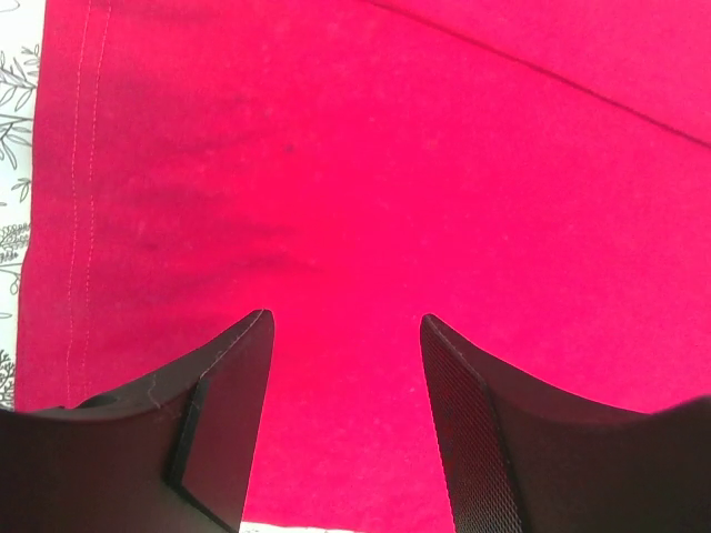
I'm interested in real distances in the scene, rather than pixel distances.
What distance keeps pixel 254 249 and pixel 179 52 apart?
8.0cm

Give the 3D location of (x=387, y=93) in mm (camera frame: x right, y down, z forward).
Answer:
(17, -73, 178)

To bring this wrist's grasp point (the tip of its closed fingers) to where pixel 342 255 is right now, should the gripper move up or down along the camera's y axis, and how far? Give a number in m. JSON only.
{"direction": "up", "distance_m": 0.025}

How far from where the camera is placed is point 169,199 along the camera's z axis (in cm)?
17.6

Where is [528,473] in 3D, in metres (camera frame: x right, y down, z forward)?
(0.025, 0.028, 0.060)

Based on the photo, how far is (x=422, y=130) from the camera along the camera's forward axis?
0.608 ft

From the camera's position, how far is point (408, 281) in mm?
205

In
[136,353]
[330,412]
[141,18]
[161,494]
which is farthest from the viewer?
[330,412]

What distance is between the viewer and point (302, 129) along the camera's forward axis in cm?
17.7

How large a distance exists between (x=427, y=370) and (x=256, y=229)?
3.74 inches

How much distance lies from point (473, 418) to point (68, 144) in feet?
0.56

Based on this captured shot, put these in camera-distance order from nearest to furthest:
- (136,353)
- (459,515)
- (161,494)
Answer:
(161,494) → (459,515) → (136,353)

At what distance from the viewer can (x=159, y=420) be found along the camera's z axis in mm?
64

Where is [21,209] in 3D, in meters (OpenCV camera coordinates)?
(-0.127, -0.024, 0.168)

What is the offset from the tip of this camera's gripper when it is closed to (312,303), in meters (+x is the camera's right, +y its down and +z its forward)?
(-0.014, -0.003, 0.051)

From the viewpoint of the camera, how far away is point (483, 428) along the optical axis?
3.13 inches

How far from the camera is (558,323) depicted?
226mm

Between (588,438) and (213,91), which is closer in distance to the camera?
(588,438)

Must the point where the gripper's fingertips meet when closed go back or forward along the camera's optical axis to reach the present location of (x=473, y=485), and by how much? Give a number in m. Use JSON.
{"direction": "back", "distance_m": 0.064}

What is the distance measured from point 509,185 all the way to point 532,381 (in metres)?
0.13

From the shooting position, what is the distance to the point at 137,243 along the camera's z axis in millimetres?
178

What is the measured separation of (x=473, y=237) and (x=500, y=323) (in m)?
0.05

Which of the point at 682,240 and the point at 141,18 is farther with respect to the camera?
the point at 682,240

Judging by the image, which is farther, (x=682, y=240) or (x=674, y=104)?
(x=682, y=240)

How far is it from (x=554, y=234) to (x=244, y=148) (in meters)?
0.15

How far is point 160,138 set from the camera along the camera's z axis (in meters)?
0.17

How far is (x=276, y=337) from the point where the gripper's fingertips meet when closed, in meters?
0.06
